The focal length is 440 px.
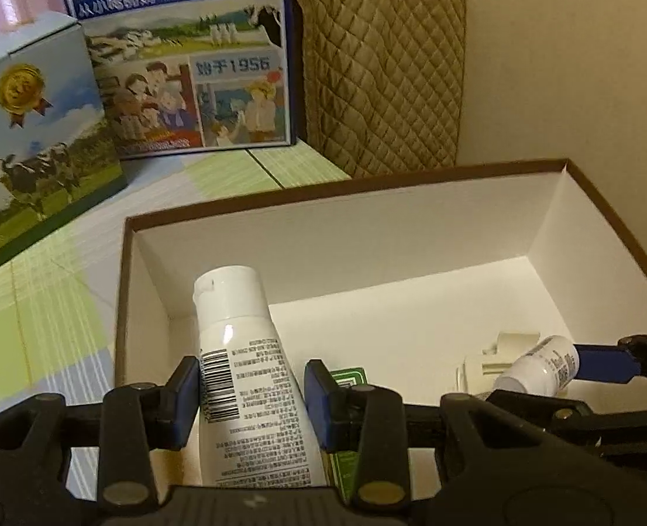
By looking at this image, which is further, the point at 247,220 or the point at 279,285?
the point at 279,285

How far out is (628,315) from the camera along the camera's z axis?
271mm

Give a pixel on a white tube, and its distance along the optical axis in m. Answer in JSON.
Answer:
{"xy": [250, 364], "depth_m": 0.140}

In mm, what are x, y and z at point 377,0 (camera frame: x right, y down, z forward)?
(93, -390, 568)

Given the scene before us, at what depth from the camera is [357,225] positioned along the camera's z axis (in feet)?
1.015

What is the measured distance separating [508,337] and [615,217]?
12.5 centimetres

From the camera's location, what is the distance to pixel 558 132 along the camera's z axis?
706 millimetres

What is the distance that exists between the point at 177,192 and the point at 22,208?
168 millimetres

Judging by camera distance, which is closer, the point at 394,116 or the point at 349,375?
the point at 349,375

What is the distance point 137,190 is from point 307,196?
0.257m

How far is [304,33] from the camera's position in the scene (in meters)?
0.510

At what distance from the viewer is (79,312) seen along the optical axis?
1.118 ft

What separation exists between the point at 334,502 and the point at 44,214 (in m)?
0.438

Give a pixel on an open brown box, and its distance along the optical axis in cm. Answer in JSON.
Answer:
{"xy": [618, 224], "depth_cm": 27.5}

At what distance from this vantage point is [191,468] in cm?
23.2

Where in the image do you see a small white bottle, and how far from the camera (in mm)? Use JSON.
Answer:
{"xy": [542, 367], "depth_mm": 183}

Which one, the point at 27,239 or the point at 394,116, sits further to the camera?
the point at 394,116

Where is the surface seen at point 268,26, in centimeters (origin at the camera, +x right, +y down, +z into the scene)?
(-4.8, -23.5, 38.7)

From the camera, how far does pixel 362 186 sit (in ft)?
0.944

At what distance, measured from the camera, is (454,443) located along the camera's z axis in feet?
0.268
